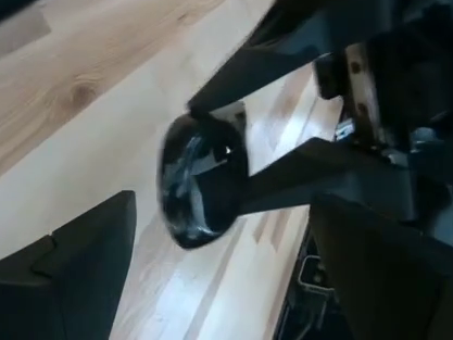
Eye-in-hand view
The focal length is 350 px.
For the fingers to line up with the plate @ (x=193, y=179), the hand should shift 1.0 centimeters to the left.
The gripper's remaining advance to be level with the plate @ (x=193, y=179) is 1.1 centimeters.
